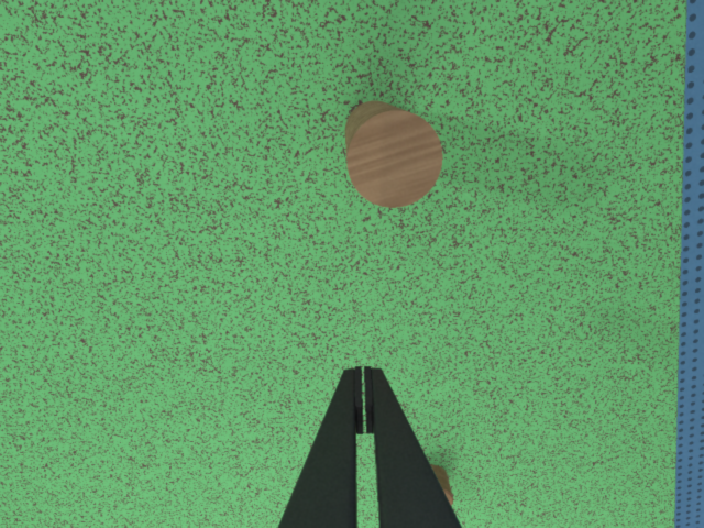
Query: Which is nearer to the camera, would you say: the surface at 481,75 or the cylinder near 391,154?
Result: The cylinder near 391,154
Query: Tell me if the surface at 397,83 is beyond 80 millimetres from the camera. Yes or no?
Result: Yes
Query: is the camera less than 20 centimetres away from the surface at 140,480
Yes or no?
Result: No
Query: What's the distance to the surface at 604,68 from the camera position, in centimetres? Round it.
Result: 20 centimetres
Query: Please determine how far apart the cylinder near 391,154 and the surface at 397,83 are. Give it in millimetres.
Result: 92 millimetres
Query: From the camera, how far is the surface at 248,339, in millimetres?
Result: 258 millimetres
